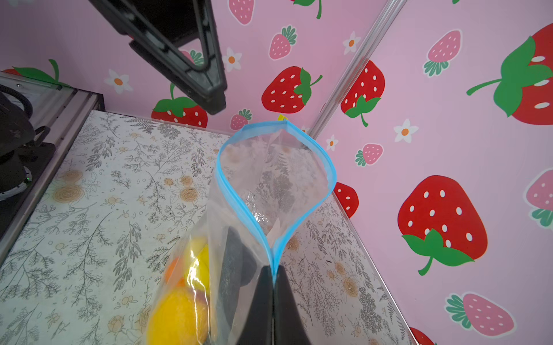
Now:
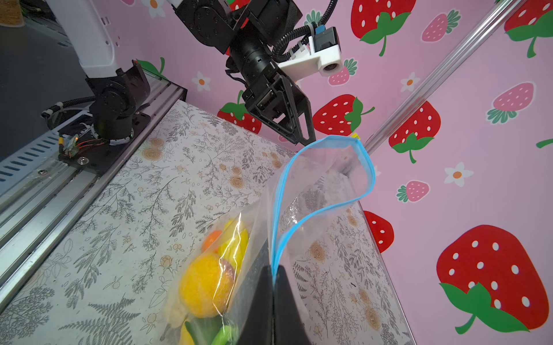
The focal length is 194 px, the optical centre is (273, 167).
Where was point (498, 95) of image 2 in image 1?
[431, 46]
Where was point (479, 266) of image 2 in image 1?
[431, 214]
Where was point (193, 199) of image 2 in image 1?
[137, 233]
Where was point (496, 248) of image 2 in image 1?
[443, 195]
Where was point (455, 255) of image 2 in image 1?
[412, 208]
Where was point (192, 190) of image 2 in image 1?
[134, 223]
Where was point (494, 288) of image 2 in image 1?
[444, 230]
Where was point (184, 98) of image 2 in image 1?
[102, 106]
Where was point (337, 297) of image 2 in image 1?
[316, 280]
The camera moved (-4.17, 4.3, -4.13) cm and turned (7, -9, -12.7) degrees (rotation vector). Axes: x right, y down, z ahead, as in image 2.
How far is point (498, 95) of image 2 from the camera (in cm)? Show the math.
In image 1: (431, 46)
Lens distortion: small, but non-square pixels can throw off triangulation
Depth ≈ 50.0 cm
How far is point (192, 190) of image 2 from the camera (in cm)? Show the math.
In image 1: (134, 223)
Lens distortion: small
Without the rotation = (134, 223) rotated by (-7, 9, 12.7) degrees = (162, 215)
Disparity in x = 162 - 192 = -30 px
Pixels from centre = 162 - 273 = -111 px
Depth = (focal length * move right - pixels from centre * move ahead) / disparity = (194 * (-4.17) - (-111) * (-4.13)) / (-30) = (-808.98 - 458.43) / (-30) = -1267.41 / (-30) = 42.2 cm
